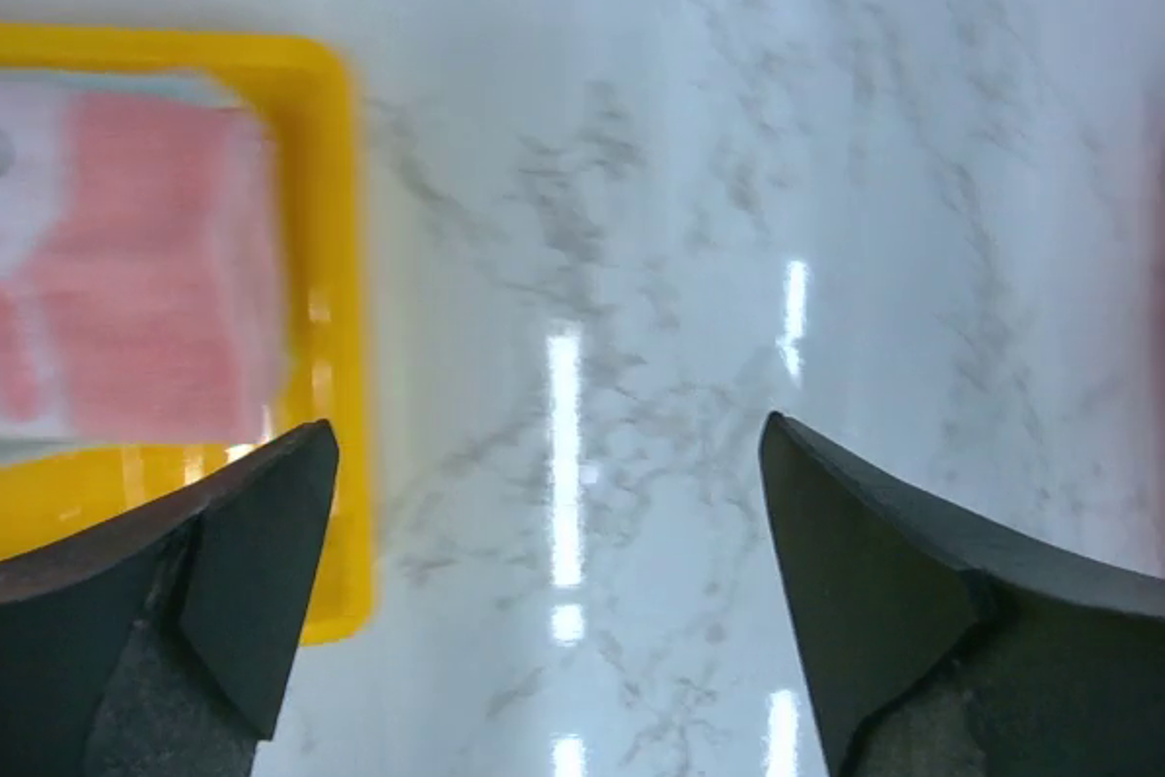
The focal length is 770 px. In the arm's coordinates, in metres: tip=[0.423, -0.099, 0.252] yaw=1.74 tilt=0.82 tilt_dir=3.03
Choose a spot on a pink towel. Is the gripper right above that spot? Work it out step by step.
Pink towel: pixel (102, 267)
Spot straight below the gripper: (414, 328)
Offset right in the image ≈ -0.113 m
Offset up in the image ≈ 0.032 m
Image right, in the arm's axes = (cos(yaw), sin(yaw)) = (cos(1.74), sin(1.74)) = (-0.168, 0.986)
Image up, in the arm's axes = (-sin(yaw), cos(yaw)) = (-0.986, -0.168)
Move = offset right * image right + offset up * image up = -0.113 * (-0.168, 0.986) + 0.032 * (-0.986, -0.168) = (-0.013, -0.117) m
Target = tip + move = (0.423, -0.099) + (-0.013, -0.117) = (0.410, -0.216) m
Distance to move = sqrt((-0.013)^2 + (-0.117)^2) = 0.118 m
Lined up (within 0.02 m)? 0.118 >= 0.02, so no
